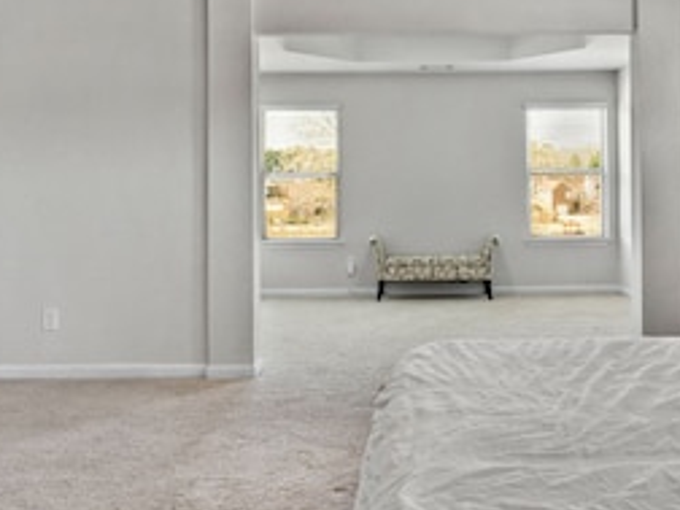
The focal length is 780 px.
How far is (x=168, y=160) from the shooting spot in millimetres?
4778

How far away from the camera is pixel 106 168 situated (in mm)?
4812

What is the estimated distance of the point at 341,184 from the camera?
26.7 feet

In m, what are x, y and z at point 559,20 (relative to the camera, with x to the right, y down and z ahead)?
(1.33, -1.42, 4.46)

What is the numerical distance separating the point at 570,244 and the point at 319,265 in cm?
262

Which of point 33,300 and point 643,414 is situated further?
point 33,300

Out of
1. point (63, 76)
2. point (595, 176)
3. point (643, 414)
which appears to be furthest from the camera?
point (595, 176)

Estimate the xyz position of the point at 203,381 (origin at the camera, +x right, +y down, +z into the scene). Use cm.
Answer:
(-76, 71, 470)

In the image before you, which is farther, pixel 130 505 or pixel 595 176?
pixel 595 176

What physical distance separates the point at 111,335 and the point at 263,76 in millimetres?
3989

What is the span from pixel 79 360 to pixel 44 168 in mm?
1156

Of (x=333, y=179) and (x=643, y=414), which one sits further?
(x=333, y=179)

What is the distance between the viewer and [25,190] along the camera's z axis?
4.87m

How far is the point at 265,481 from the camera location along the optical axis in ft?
10.1

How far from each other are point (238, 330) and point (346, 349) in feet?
3.41

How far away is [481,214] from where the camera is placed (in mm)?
7955

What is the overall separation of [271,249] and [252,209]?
11.6 ft

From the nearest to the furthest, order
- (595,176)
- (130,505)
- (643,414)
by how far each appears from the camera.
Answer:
(643,414), (130,505), (595,176)

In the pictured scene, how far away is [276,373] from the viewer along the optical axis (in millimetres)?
4859

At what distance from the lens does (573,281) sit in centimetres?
789

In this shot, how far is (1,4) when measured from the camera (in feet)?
15.6

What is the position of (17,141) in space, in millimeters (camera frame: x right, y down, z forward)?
(-1883, -694, 4847)

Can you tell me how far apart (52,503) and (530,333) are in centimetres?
378
